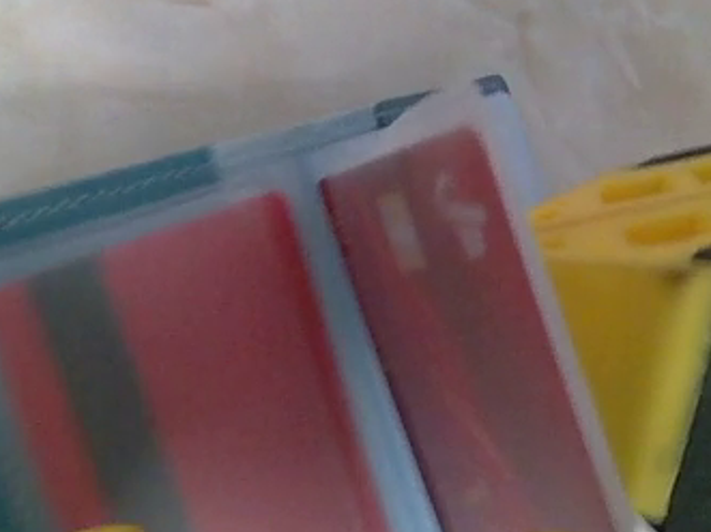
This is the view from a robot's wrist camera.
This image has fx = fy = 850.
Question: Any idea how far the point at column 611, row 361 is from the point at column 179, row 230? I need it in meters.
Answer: 0.059 meters

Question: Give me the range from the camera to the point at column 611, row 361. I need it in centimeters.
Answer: 10.1 centimeters

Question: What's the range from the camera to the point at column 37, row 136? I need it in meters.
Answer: 0.135 meters

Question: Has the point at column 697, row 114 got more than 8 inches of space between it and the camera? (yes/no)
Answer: yes

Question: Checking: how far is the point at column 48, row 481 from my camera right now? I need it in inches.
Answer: 3.9 inches

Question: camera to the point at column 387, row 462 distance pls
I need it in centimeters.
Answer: 13.5 centimeters

